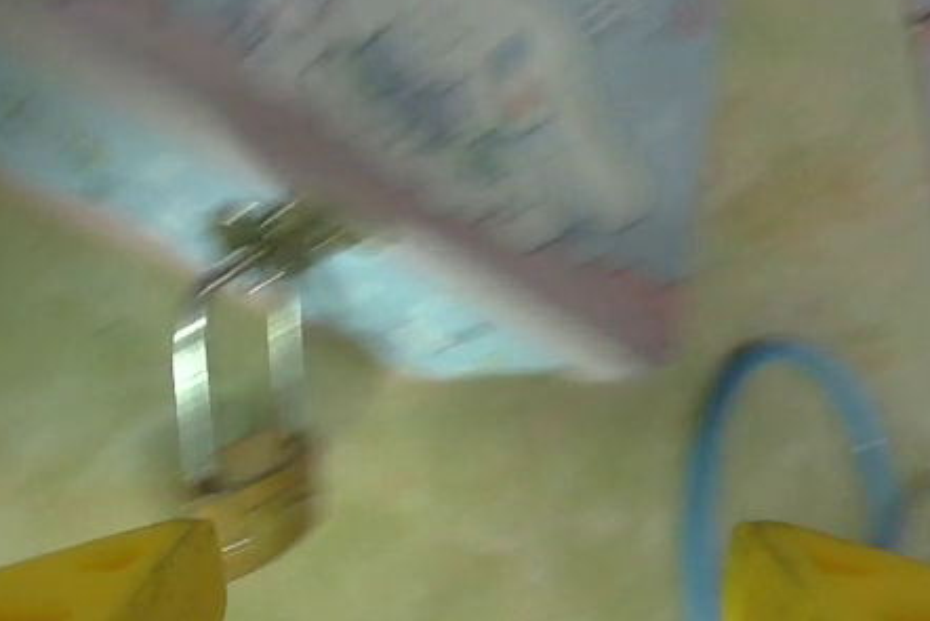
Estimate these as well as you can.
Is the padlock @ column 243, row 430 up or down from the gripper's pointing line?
Move the gripper down.
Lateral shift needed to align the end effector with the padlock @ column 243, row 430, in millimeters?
Something like 54 mm left.
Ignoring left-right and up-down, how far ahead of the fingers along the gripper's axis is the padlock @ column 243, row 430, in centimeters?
7.8 cm.
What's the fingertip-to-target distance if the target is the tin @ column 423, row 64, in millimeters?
81 mm from the fingertips.
